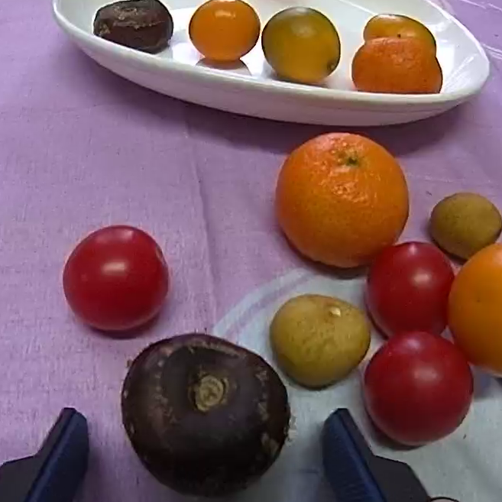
Question: If the photo were cut along a vertical line running between the yellow-green fruit at pixel x=320, y=340 and the dark brown round fruit at pixel x=205, y=415, which piece would hold the dark brown round fruit at pixel x=205, y=415, the left or right one?
Answer: Left

Question: Which direction, left or right, would the dark brown round fruit at pixel x=205, y=415 need to go to end up on the other side of the red tomato at pixel x=116, y=279 as seen by the camera?
Answer: Left

Question: Would a gripper entering from the right border of the photo reach the red tomato at pixel x=116, y=279 sooner than one entering from the left border?
Answer: No

Question: If this image were a map with north pointing up, which of the red tomato at pixel x=116, y=279 or the dark brown round fruit at pixel x=205, y=415 would lie further north?
Answer: The red tomato

